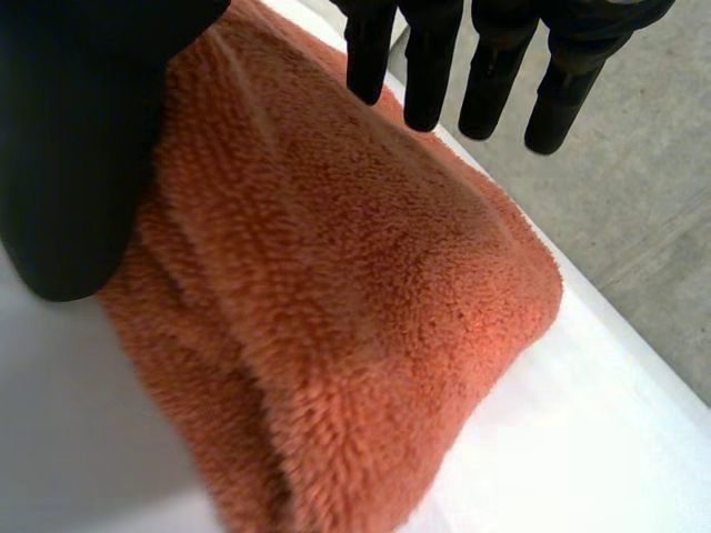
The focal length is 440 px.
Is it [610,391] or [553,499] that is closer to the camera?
[553,499]

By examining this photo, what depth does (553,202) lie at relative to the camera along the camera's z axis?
63.2 cm

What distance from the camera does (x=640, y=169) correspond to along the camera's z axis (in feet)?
1.846

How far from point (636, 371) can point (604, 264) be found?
23.7 centimetres

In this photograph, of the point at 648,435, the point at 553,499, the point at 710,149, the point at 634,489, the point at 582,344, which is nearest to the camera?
the point at 553,499

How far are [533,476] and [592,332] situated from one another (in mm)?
254

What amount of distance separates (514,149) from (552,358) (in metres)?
0.486

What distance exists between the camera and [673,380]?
481 mm

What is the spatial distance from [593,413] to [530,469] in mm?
99

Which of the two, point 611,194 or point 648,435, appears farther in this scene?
point 611,194

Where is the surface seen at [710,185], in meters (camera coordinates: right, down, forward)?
(0.427, -0.092, 0.516)

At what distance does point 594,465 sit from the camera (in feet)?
0.663

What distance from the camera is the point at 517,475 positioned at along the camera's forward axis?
0.542ft

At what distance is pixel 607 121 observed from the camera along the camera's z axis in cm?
59.2

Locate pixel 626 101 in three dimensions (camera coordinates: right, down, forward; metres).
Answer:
(0.366, -0.216, 0.579)

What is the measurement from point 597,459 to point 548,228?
47.9 centimetres

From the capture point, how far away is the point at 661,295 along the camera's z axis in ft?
1.770

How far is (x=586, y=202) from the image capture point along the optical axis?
1.977 feet

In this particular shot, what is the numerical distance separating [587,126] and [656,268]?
215mm

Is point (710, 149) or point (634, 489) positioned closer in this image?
point (634, 489)

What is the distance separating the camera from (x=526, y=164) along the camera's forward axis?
0.661 metres

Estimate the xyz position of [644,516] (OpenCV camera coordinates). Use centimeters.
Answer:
(13.3, 11.5, 19.7)

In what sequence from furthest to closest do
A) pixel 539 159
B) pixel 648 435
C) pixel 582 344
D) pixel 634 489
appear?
pixel 539 159, pixel 582 344, pixel 648 435, pixel 634 489
